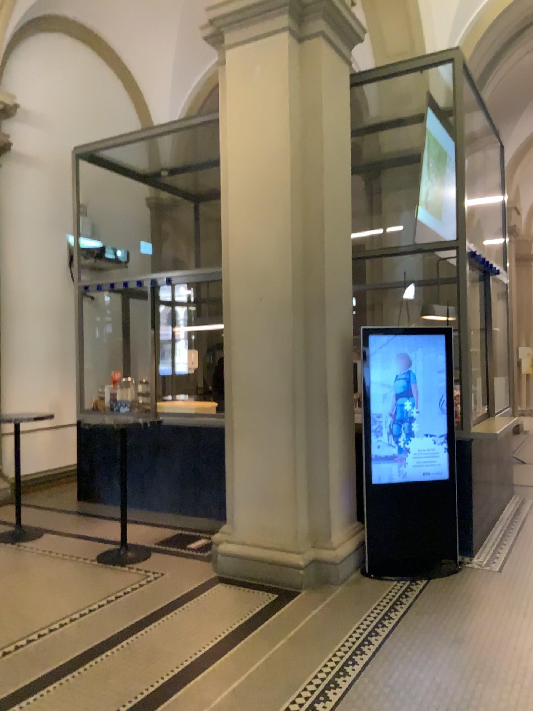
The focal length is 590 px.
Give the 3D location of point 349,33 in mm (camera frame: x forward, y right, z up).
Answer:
(4582, 651, 2422)

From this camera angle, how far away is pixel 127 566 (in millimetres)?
4508

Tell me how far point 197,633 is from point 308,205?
293 cm

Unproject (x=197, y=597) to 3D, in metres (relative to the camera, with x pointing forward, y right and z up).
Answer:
(3.97, -0.46, -1.66)

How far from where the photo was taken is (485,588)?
158 inches

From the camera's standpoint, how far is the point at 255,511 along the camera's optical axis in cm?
441

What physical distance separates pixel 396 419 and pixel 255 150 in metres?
2.28

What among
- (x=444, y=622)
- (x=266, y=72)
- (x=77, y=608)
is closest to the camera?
(x=444, y=622)

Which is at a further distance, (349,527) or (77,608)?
(349,527)

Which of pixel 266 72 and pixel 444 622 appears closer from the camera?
pixel 444 622

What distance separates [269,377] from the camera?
4.33 metres

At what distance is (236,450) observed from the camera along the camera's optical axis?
4512 mm

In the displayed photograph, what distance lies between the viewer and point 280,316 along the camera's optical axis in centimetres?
431

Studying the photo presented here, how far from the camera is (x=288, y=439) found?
4.33 meters

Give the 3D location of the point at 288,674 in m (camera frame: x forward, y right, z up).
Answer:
(2.99, 0.12, -1.65)

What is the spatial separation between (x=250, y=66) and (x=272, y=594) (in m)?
3.80

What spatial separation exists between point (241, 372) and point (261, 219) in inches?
45.1

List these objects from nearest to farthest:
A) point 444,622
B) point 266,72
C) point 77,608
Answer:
point 444,622
point 77,608
point 266,72

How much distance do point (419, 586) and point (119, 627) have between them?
2.02 m

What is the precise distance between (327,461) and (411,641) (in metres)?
1.37

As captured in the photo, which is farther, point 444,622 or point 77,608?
point 77,608

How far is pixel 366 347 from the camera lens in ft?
14.7

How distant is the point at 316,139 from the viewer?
4.36 metres
